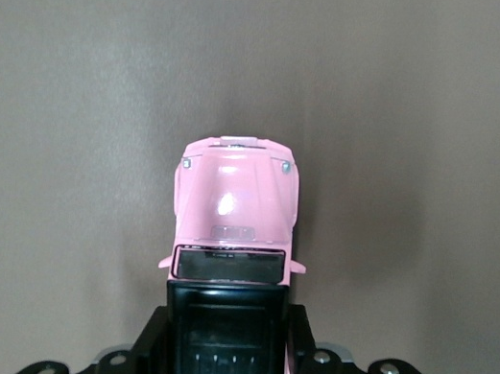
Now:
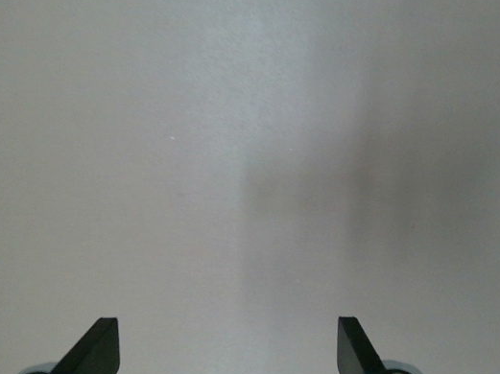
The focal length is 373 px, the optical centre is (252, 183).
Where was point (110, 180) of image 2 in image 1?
out of view
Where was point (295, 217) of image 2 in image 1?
out of view
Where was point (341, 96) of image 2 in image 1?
out of view
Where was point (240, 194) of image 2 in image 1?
out of view
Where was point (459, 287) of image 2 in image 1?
out of view
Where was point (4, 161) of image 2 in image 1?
out of view
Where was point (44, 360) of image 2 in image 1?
out of view
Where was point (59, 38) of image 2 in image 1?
out of view
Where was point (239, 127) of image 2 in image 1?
out of view
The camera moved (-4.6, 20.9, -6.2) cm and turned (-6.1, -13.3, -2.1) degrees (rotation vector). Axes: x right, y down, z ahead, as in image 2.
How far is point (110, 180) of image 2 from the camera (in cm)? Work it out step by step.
Match in image 1: out of view, so can't triangulate
Estimated depth ≈ 31.1 cm
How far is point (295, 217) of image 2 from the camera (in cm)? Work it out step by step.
Match in image 1: out of view, so can't triangulate
Estimated depth ≈ 29.3 cm
